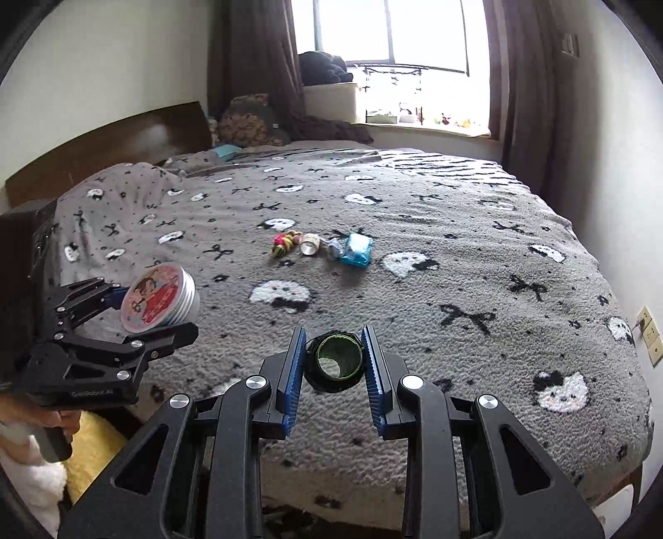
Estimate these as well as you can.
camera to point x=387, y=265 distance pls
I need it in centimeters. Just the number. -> 41
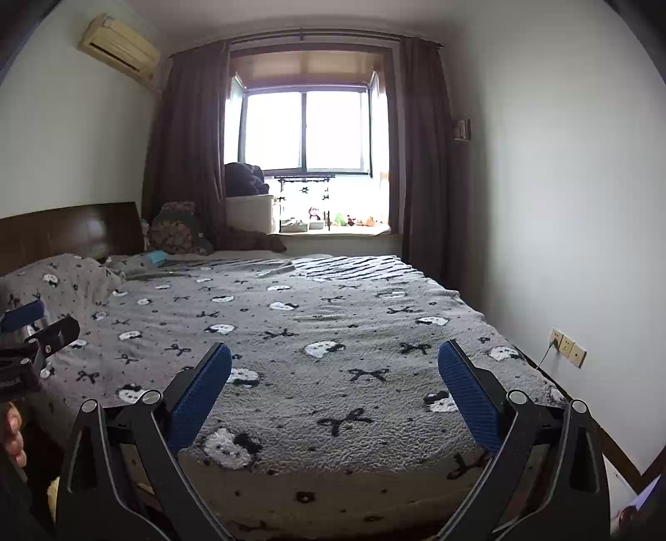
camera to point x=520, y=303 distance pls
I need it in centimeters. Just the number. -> 123
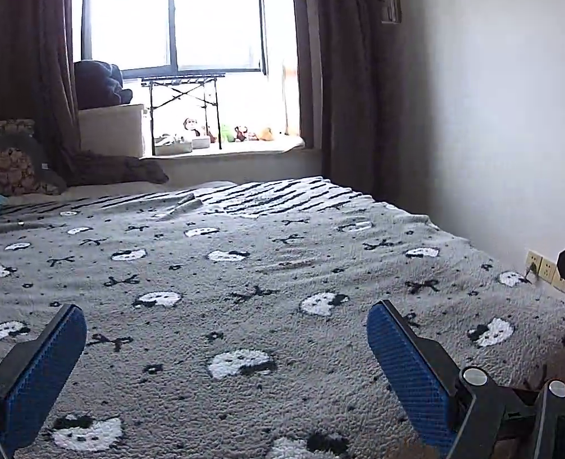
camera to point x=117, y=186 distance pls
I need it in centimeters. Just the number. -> 160
